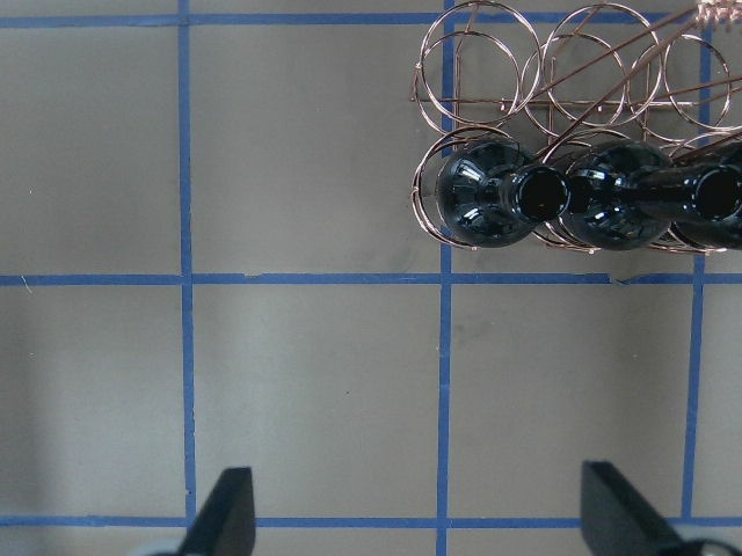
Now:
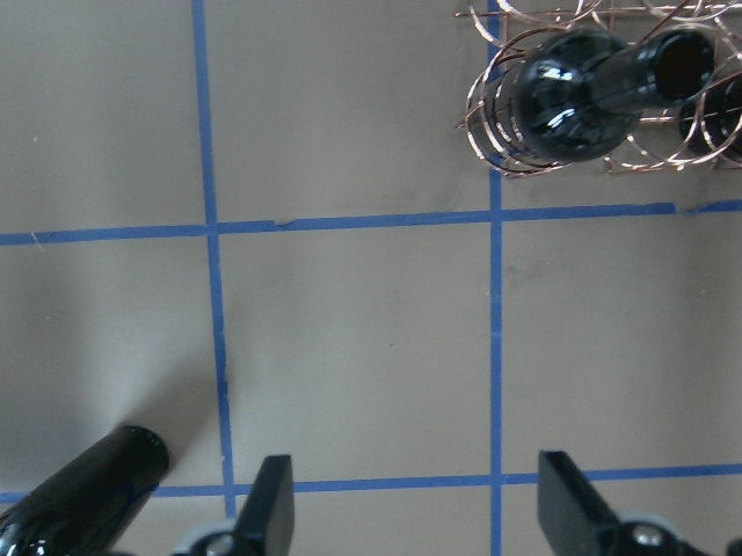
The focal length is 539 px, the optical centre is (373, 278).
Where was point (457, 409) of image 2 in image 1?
[405, 455]
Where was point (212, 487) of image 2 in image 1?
[175, 518]
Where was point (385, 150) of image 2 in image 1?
[347, 215]
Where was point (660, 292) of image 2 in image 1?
[595, 354]
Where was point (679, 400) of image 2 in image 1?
[613, 455]
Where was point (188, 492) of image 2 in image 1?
[151, 523]
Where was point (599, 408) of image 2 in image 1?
[538, 460]
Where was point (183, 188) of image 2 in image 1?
[163, 241]
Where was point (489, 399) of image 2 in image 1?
[436, 447]
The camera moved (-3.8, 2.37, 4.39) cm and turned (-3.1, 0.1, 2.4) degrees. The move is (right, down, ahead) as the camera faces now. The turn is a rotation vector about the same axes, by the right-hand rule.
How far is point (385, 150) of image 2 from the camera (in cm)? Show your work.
Match in image 1: (347, 215)
Lens distortion: small
With the camera's turn undone = (347, 215) rotated by (3.1, -0.1, -2.4) degrees = (343, 186)
Disparity in x = 343 - 385 = -42 px
Pixels from centre = 343 - 373 = -30 px
Depth = (focal length * move right - pixels from centre * move ahead) / disparity = (539 * (-3.8) - (-30) * 4.39) / (-42) = (-2048.2 - (-131.7)) / (-42) = -1916.5 / (-42) = 45.6 cm
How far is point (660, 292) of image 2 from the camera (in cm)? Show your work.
Match in image 1: (595, 354)
Lens distortion: small
With the camera's turn undone = (595, 354) rotated by (3.1, -0.1, -2.4) degrees = (595, 315)
Disparity in x = 595 - 660 = -65 px
Pixels from centre = 595 - 373 = 222 px
Depth = (focal length * move right - pixels from centre * move ahead) / disparity = (539 * (-3.8) - 222 * 4.39) / (-65) = (-2048.2 - 974.58) / (-65) = -3022.78 / (-65) = 46.5 cm
